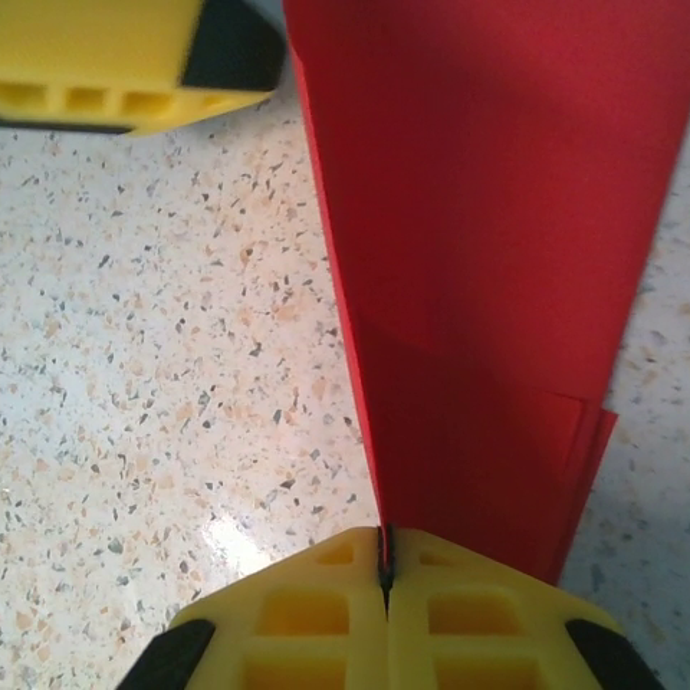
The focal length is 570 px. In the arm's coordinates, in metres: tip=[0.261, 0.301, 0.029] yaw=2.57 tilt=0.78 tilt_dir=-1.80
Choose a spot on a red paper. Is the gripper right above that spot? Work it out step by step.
Red paper: pixel (498, 137)
Spot straight below the gripper: (420, 550)
Error right in the picture: about 0.022 m
Error up in the picture: about 0.086 m
Picture right, in the arm's axes = (cos(yaw), sin(yaw)) = (cos(2.57), sin(2.57)) = (-0.841, 0.541)
Picture up, in the arm's axes = (-sin(yaw), cos(yaw)) = (-0.541, -0.841)
Move = error right * picture right + error up * picture up = 0.022 * (-0.841, 0.541) + 0.086 * (-0.541, -0.841) = (-0.065, -0.060) m
Goal = tip + move = (0.261, 0.301) + (-0.065, -0.060) = (0.196, 0.241) m
Length of the move = sqrt((-0.065)^2 + (-0.060)^2) = 0.088 m
Lined up (within 0.02 m)? 0.088 >= 0.02, so no
